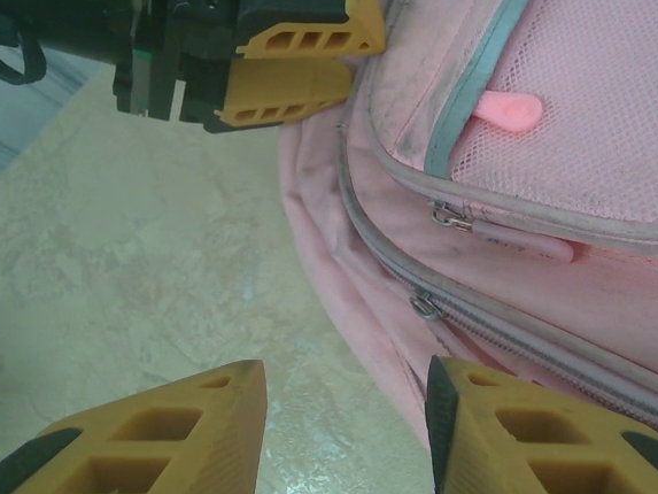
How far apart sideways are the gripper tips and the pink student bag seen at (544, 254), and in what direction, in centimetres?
5.9 cm right

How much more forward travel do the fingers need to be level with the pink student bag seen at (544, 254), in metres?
0.049 m

